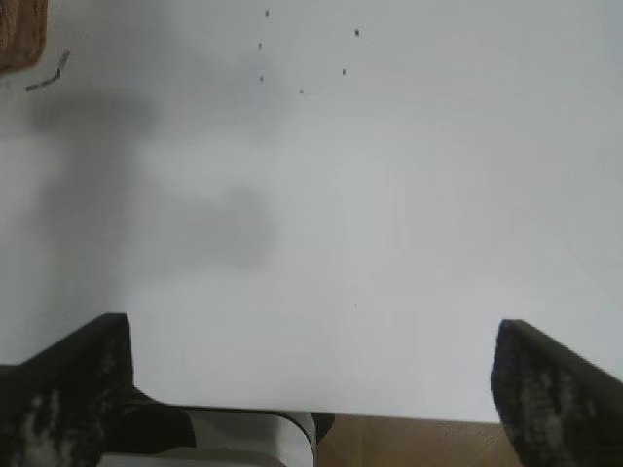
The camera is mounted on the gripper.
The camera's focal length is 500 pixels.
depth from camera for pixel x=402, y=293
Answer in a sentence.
It's 390 mm away.
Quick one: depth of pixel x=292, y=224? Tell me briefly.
About 398 mm.
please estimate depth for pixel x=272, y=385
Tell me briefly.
394 mm, roughly.
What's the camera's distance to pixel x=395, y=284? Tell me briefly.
Roughly 390 mm from the viewpoint.
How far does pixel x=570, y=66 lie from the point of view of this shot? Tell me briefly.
399 mm, roughly.
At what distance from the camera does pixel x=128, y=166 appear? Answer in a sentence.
The camera is 410 mm from pixel x=128, y=166.
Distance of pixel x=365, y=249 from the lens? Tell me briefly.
Maybe 393 mm.
